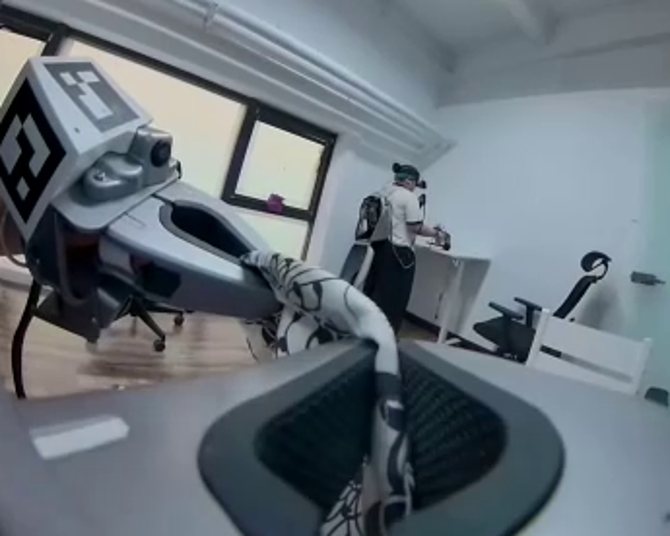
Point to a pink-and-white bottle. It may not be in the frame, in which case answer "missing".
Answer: missing
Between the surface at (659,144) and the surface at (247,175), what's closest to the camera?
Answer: Should be the surface at (659,144).
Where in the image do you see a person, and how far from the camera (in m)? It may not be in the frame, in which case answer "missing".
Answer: (397,234), 2.19m
